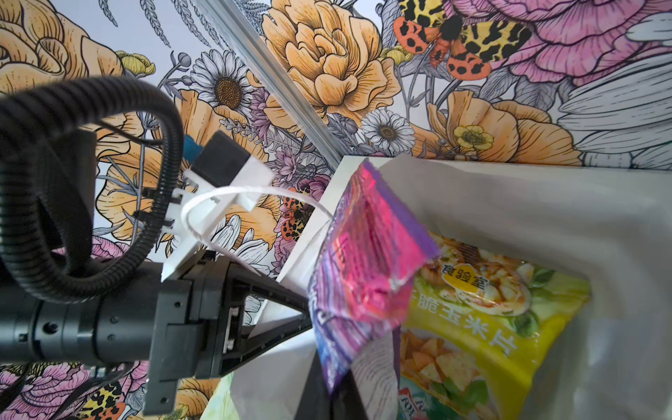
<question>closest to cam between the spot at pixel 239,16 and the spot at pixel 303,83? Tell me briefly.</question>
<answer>That's the spot at pixel 239,16.</answer>
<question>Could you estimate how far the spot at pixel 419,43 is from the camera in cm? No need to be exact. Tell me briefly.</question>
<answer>About 31cm from the camera.</answer>
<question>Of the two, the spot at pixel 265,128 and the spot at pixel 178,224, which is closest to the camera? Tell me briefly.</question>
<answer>The spot at pixel 178,224.</answer>
